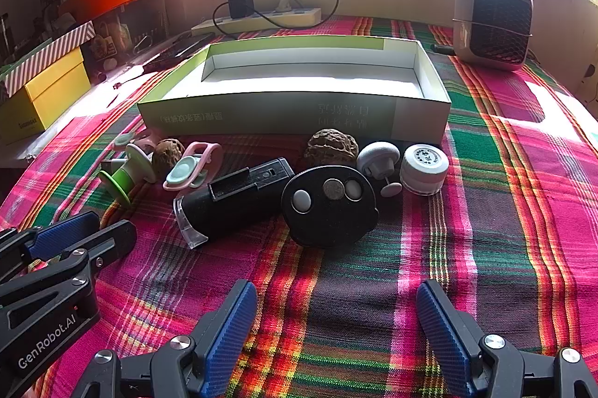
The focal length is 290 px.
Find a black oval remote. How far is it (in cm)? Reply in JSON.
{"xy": [329, 208], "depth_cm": 13.5}
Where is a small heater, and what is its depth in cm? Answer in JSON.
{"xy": [492, 20], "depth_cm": 26.0}
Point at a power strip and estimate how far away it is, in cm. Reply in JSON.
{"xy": [301, 17], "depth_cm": 41.3}
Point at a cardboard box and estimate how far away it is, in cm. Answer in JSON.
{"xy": [216, 82], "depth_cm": 26.9}
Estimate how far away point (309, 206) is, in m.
0.13
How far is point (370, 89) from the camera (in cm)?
24.4
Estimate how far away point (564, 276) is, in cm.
11.9
